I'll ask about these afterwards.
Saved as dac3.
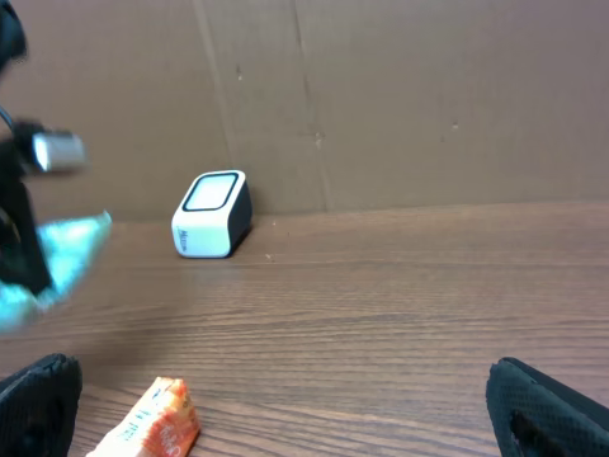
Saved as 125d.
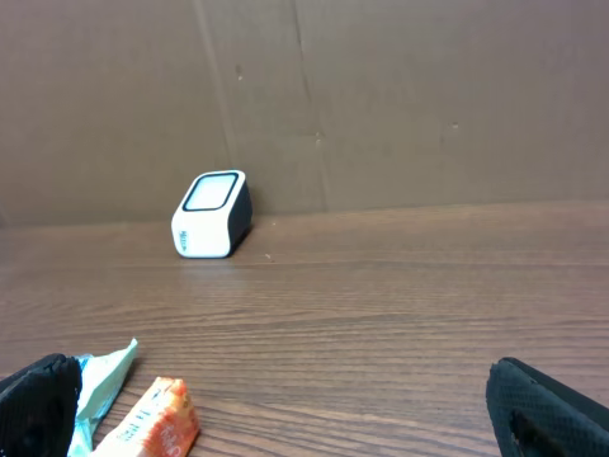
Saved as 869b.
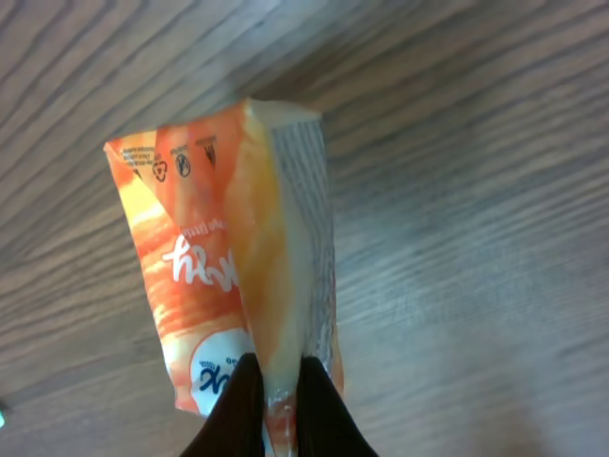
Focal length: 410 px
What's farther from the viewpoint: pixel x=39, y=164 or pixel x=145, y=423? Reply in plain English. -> Ranking pixel x=39, y=164 and pixel x=145, y=423 by depth, the farther comes out as pixel x=145, y=423.
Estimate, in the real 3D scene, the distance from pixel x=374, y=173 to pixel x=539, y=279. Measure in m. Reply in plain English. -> The distance from pixel x=374, y=173 to pixel x=539, y=279 is 0.089 metres.
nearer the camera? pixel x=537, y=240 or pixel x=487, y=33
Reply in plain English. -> Of pixel x=537, y=240 and pixel x=487, y=33, the one in front from the camera's view is pixel x=487, y=33.
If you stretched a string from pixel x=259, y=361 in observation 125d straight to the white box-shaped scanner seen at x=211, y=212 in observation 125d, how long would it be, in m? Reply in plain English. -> The actual distance between pixel x=259, y=361 in observation 125d and the white box-shaped scanner seen at x=211, y=212 in observation 125d is close to 0.251 metres.
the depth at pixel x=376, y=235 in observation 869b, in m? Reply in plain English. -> The distance from the camera to pixel x=376, y=235 in observation 869b comes out to 0.182 metres.
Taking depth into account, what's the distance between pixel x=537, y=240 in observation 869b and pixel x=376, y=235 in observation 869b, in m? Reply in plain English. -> distance from pixel x=537, y=240 in observation 869b to pixel x=376, y=235 in observation 869b is roughly 0.067 metres
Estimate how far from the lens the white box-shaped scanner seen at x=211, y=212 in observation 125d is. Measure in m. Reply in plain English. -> The camera sees the white box-shaped scanner seen at x=211, y=212 in observation 125d at a depth of 0.560 metres.
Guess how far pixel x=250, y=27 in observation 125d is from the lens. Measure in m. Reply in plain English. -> Pixel x=250, y=27 in observation 125d lies at roughly 0.564 metres from the camera.
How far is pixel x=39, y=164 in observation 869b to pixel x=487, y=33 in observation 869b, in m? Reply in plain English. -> From pixel x=39, y=164 in observation 869b to pixel x=487, y=33 in observation 869b it is 0.193 metres.
